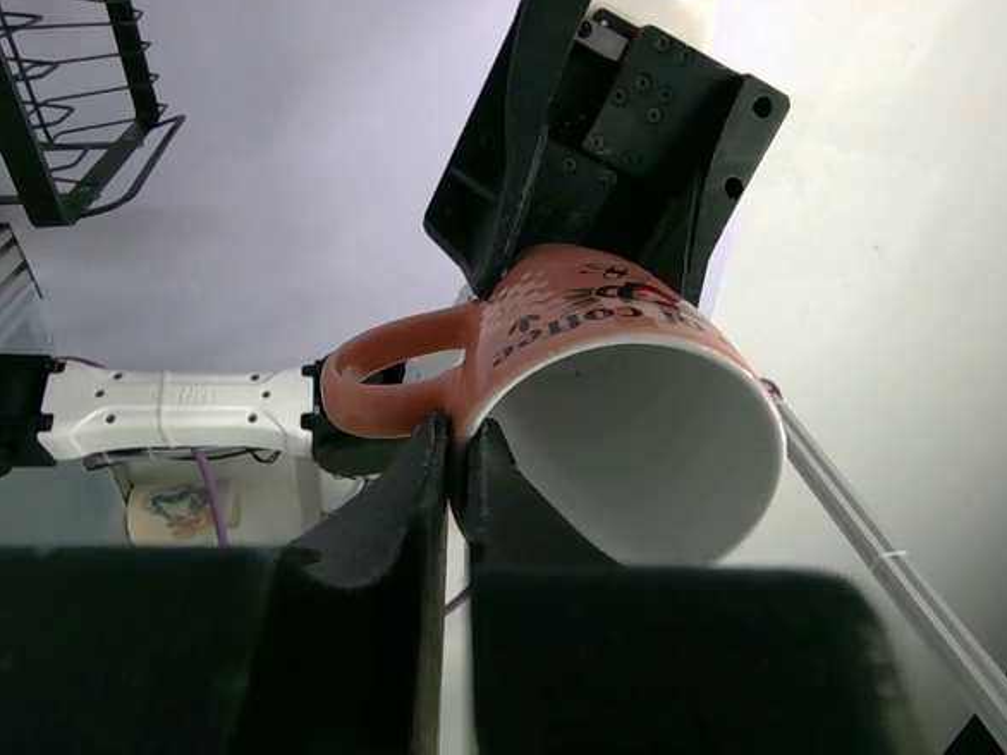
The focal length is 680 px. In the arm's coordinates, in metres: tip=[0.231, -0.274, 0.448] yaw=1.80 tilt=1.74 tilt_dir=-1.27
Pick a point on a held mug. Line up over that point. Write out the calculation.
Held mug: pixel (631, 429)
Going straight down, the gripper lands at: (464, 426)
Offset right in the image ≈ -0.010 m, after correcting for the viewing angle (in raw pixels, the point is right of the landing spot)
Offset up in the image ≈ 0.024 m
Image right, in the arm's axes = (cos(yaw), sin(yaw)) = (cos(1.80), sin(1.80)) = (-0.227, 0.974)
Image up, in the arm's axes = (-sin(yaw), cos(yaw)) = (-0.974, -0.227)
Move = offset right * image right + offset up * image up = -0.010 * (-0.227, 0.974) + 0.024 * (-0.974, -0.227) = (-0.021, -0.015) m
Goal = tip + move = (0.231, -0.274) + (-0.021, -0.015) = (0.210, -0.289) m
Length of the move = sqrt((-0.021)^2 + (-0.015)^2) = 0.026 m
Lined up to begin with (within 0.02 m)? 0.026 >= 0.02, so no
